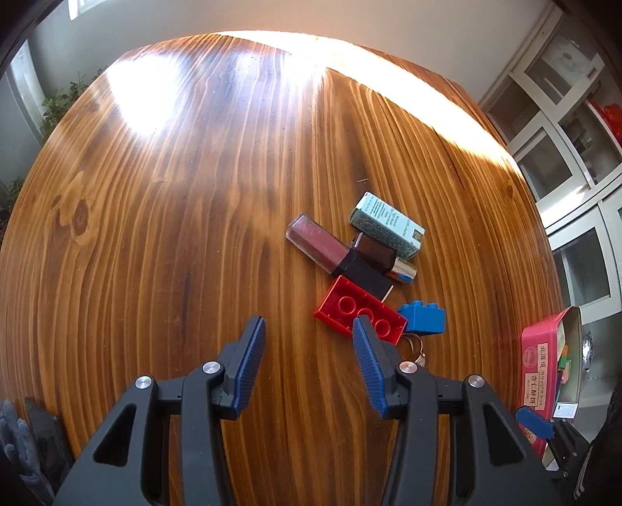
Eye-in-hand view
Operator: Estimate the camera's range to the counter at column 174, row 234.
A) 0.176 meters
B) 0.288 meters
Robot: A)
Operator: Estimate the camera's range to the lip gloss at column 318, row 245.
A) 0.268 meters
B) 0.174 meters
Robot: B)
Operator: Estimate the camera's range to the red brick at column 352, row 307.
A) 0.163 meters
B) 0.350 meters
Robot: A)
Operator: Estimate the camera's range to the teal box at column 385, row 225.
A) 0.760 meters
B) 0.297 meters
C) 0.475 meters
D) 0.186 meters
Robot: D)
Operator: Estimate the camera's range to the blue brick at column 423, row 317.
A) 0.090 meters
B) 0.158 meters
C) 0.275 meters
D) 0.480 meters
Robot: B)
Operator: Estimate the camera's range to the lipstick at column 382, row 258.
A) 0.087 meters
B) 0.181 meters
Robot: B)
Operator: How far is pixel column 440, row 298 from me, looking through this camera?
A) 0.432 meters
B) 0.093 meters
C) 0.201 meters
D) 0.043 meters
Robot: C)
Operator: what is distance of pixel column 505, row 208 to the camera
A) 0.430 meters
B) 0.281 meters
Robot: B)
